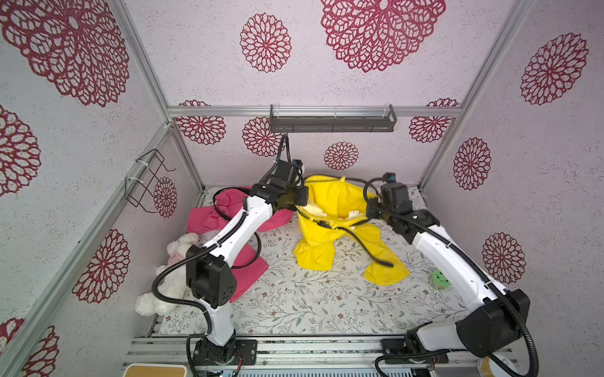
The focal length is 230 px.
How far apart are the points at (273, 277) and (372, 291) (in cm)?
38.3
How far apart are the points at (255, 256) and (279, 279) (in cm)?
12.8
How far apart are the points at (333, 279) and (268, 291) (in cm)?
25.3
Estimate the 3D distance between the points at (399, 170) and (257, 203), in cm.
90.8
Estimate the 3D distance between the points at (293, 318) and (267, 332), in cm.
10.1
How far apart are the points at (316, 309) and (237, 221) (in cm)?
50.2
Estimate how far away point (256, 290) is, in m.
0.89
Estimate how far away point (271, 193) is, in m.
0.59
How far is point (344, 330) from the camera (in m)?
0.80
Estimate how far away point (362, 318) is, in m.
0.82
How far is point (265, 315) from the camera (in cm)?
82.9
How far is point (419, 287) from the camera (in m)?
0.90
